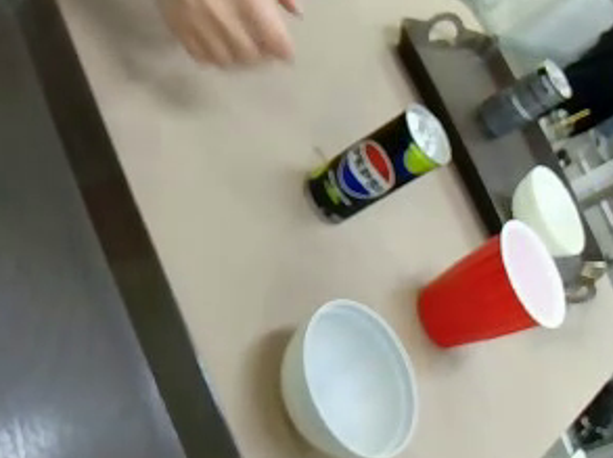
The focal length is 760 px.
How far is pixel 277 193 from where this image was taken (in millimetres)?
661

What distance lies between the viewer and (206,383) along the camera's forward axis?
1.474ft

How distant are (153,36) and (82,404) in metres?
0.319

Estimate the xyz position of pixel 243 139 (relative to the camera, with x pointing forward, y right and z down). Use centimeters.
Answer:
(65.2, -5.4, -7.8)

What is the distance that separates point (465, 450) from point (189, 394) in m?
0.399

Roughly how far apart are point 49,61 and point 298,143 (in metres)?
0.306

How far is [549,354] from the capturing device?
3.304 feet

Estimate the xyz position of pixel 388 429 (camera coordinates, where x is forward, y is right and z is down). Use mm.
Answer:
(576, 65, 156)

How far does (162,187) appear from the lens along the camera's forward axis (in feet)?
1.780

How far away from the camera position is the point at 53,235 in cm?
43.1

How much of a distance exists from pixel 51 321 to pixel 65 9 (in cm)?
24.3

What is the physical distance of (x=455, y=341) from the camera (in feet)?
2.407

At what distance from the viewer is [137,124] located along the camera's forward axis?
0.542m

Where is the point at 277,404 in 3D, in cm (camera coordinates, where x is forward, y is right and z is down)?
(55.3, -2.1, 13.0)

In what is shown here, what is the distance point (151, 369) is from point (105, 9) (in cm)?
28.5

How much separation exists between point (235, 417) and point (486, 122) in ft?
2.054

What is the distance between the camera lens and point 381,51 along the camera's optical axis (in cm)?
95.2

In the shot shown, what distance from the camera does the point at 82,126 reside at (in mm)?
457
